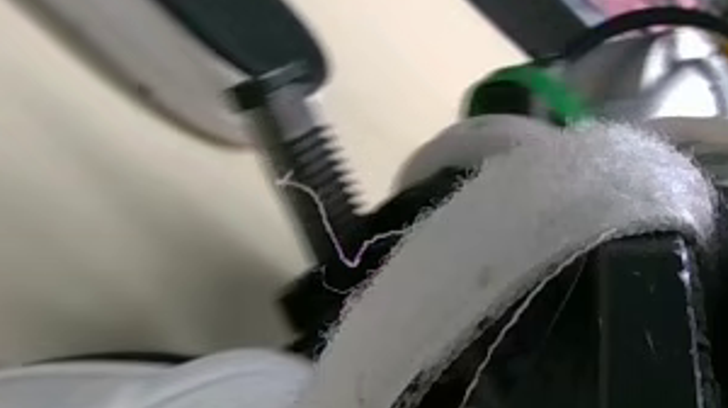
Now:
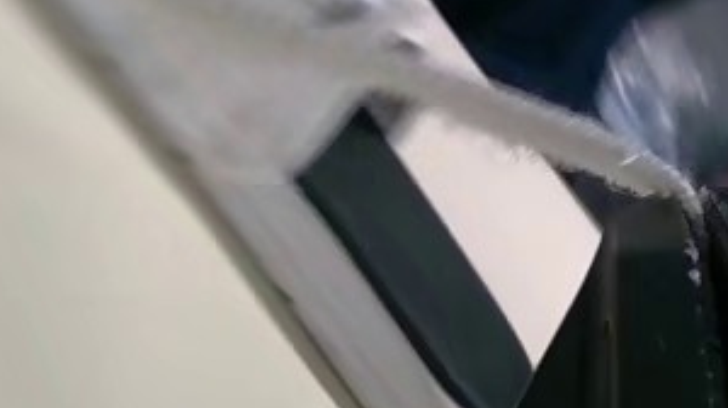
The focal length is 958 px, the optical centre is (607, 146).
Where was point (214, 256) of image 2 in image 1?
out of view
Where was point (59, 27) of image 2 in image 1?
out of view
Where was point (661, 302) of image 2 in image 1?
on the gripper
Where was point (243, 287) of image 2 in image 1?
out of view
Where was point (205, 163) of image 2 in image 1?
out of view
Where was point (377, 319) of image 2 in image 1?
out of view
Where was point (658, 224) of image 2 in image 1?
on the gripper
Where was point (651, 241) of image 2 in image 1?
on the gripper
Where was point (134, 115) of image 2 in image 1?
out of view
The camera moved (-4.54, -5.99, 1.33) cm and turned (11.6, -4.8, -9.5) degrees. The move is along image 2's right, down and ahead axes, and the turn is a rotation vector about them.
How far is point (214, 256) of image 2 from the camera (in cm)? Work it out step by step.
In image 1: out of view, so can't triangulate
Estimated depth ≈ 26.7 cm
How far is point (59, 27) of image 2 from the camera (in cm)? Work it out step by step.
In image 1: out of view, so can't triangulate
Estimated depth ≈ 26.4 cm
